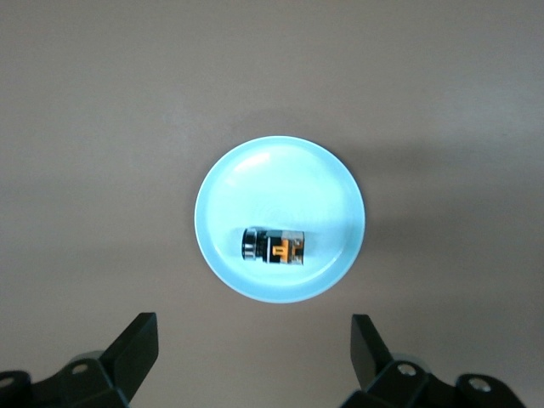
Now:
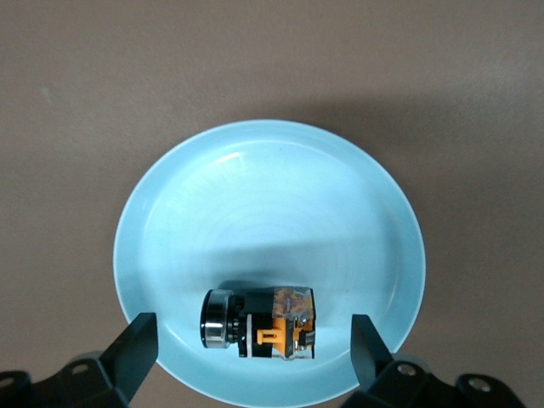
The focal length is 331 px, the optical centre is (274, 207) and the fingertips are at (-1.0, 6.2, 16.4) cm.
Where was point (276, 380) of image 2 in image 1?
[281, 287]
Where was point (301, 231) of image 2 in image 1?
[299, 199]
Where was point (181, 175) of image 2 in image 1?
[234, 164]
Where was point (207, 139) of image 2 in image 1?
[250, 145]
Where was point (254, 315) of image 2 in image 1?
[271, 238]
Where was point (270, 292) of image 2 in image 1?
[280, 230]
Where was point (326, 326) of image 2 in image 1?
[311, 256]
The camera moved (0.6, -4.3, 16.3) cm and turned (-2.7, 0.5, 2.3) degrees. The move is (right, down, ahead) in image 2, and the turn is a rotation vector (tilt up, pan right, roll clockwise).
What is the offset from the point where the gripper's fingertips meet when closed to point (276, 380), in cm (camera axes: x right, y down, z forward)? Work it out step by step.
Same point in image 1: (281, 287)
Lens distortion: small
Corrected for the turn = (281, 287) rotated by (2.7, -0.5, -2.3) degrees = (281, 270)
Parallax in y = 270 - 380 = -110 px
Pixels from centre = 270 - 207 = 63 px
Depth = (focal length * move down - pixels from centre * move ahead) / parallax = (331 * (-4.3) - 63 * 16.3) / (-110) = (-1423.3 - 1026.9) / (-110) = -2450.2 / (-110) = 22.3 cm
Right of the camera = (x - centre x) * depth / focal length = (276 - 274) * 22.3 / 331 = 0.1 cm
Down from the camera = (y - centre y) * depth / focal length = (380 - 207) * 22.3 / 331 = 11.7 cm
Offset = (right, down, depth) - fingertips = (0.1, 11.7, 22.3) - (-1.0, 6.2, 16.4) = (1.1, 5.5, 5.9) cm
Would closing now pinch that exact spot? no
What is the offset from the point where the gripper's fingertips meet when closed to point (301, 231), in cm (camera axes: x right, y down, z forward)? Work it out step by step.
Same point in image 1: (299, 199)
Lens distortion: small
Corrected for the turn = (299, 199) rotated by (2.7, -0.5, -2.3) degrees = (295, 182)
Parallax in y = 182 - 231 = -49 px
Pixels from centre = 182 - 207 = -25 px
Depth = (focal length * move down - pixels from centre * move ahead) / parallax = (331 * (-4.3) - (-25) * 16.3) / (-49) = (-1423.3 - (-407.5)) / (-49) = -1015.8 / (-49) = 20.7 cm
Right of the camera = (x - centre x) * depth / focal length = (301 - 274) * 20.7 / 331 = 1.7 cm
Down from the camera = (y - centre y) * depth / focal length = (231 - 207) * 20.7 / 331 = 1.5 cm
Offset = (right, down, depth) - fingertips = (1.7, 1.5, 20.7) - (-1.0, 6.2, 16.4) = (2.7, -4.7, 4.3) cm
Would closing now pinch that exact spot? no
